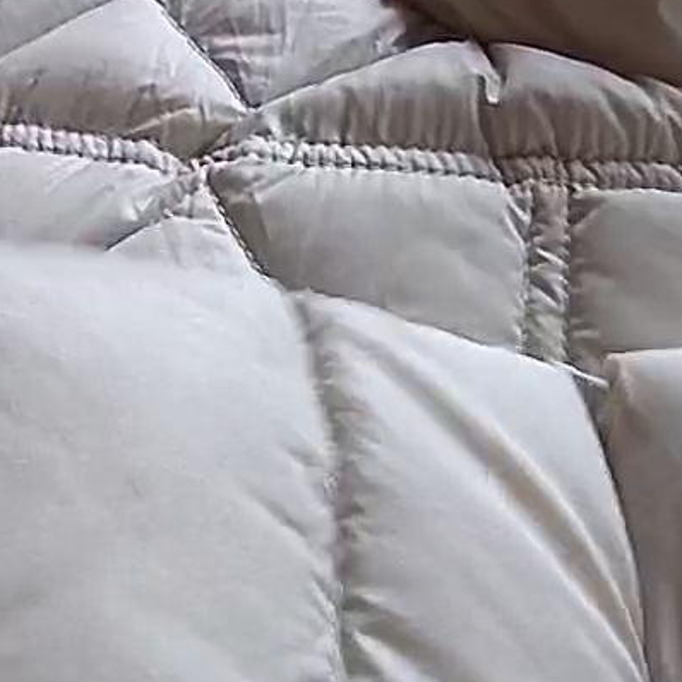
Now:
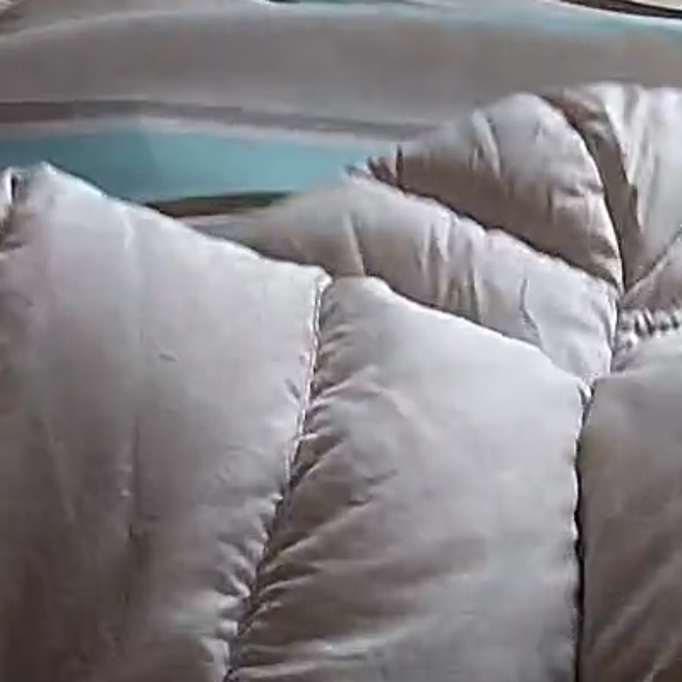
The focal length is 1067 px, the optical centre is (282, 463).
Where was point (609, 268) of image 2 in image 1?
out of view
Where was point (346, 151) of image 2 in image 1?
out of view
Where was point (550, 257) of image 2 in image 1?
out of view
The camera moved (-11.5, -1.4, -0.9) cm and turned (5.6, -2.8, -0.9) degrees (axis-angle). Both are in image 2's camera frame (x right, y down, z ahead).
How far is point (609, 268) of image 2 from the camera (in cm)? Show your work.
Match in image 1: out of view, so can't triangulate
Estimated depth ≈ 18.6 cm
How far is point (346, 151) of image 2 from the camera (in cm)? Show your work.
Match in image 1: out of view, so can't triangulate
Estimated depth ≈ 34.3 cm
